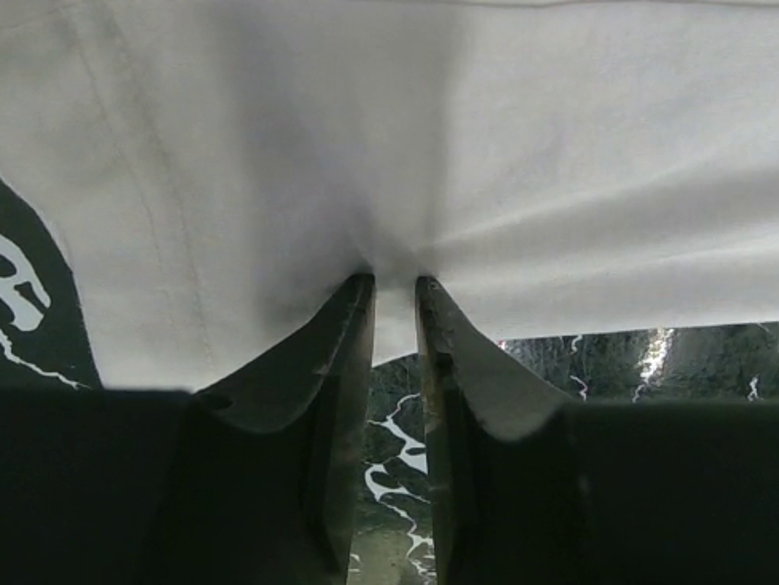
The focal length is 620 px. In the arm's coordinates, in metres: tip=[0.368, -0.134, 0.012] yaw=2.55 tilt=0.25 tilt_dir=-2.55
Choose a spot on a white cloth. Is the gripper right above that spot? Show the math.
White cloth: at (608, 104)
Going straight down, the gripper lands at: (388, 294)
Offset right in the picture: about 0.044 m
Offset up in the picture: about 0.050 m
Picture right, in the arm's axes = (cos(yaw), sin(yaw)) = (cos(2.55), sin(2.55)) = (-0.830, 0.558)
Picture up, in the arm's axes = (-sin(yaw), cos(yaw)) = (-0.558, -0.830)
Move = offset right * picture right + offset up * picture up = 0.044 * (-0.830, 0.558) + 0.050 * (-0.558, -0.830) = (-0.064, -0.017) m
Goal = tip + move = (0.368, -0.134) + (-0.064, -0.017) = (0.304, -0.151) m
Distance to move = sqrt((-0.064)^2 + (-0.017)^2) = 0.066 m
Lined up (within 0.02 m)? 0.066 >= 0.02, so no
